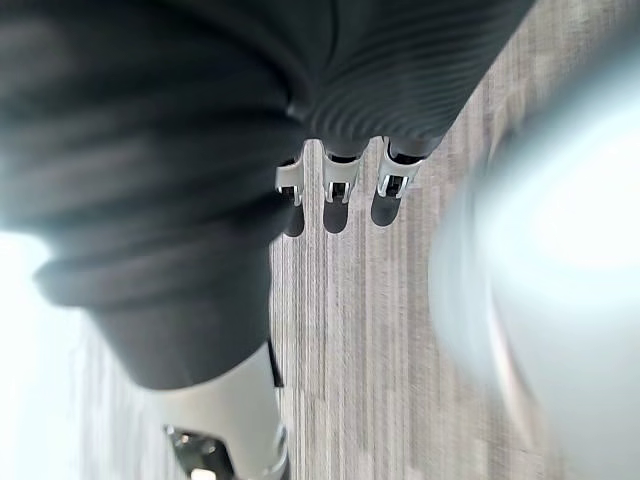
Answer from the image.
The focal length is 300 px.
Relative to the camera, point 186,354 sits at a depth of 2.4 inches.
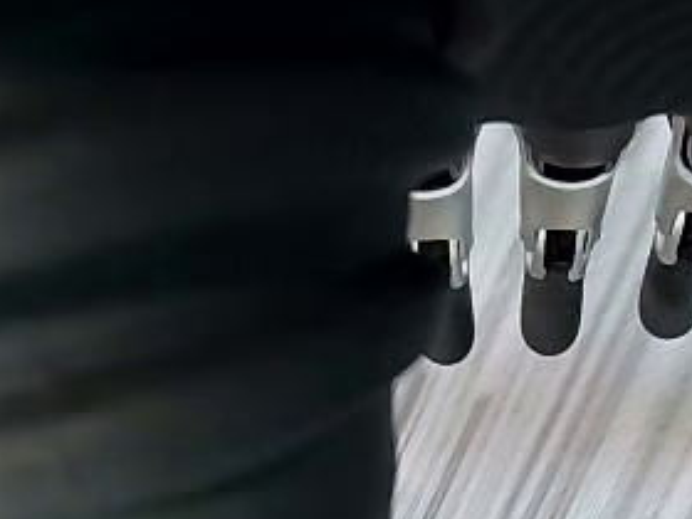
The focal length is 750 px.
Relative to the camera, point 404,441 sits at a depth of 23.6 inches.
